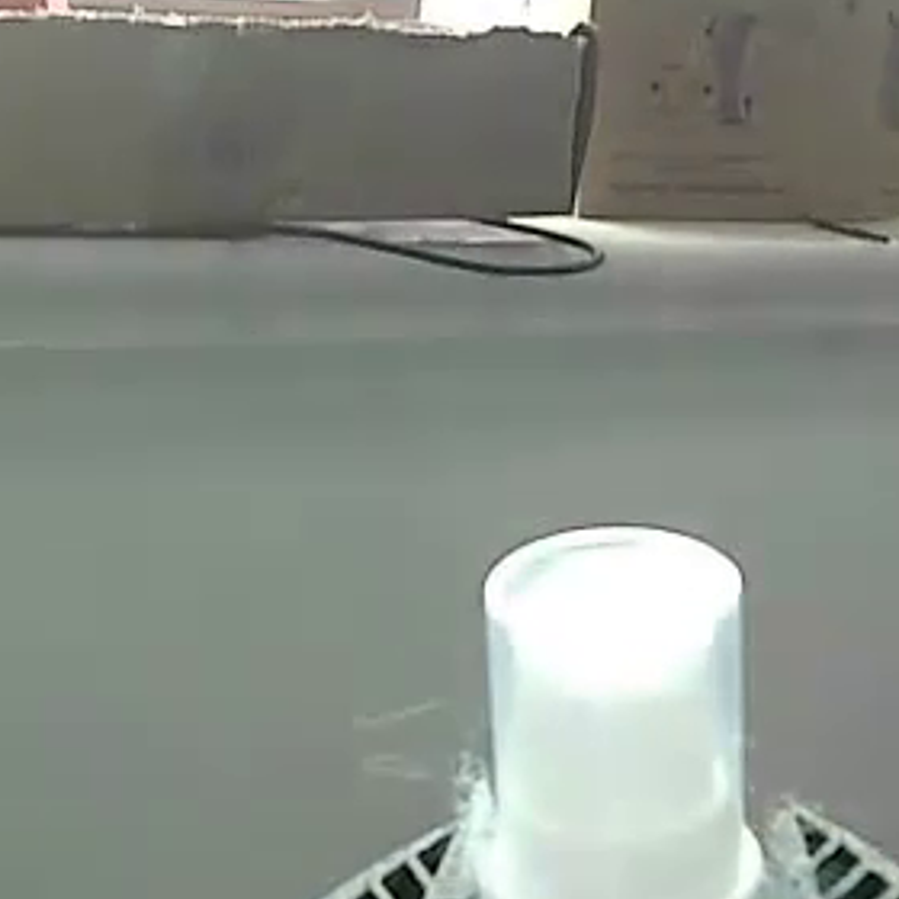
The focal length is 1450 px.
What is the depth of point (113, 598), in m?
0.45
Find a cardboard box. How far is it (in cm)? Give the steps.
Location: (40, 123)
Endpoints: (227, 229), (231, 20)
Apparent span = √((231 - 227)² + (229 - 20)²) = 209 px
True span ≈ 5.5 cm
Depth = focal length × true span / apparent span = 1450 × 5.5 / 209 = 38.2 cm
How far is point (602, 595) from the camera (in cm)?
9.8
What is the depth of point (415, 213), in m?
0.41
